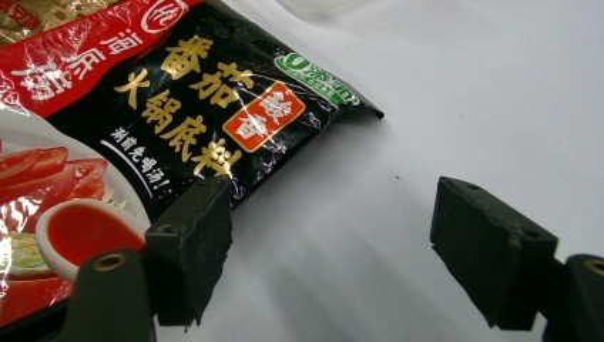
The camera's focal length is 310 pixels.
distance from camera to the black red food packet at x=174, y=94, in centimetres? 13 cm
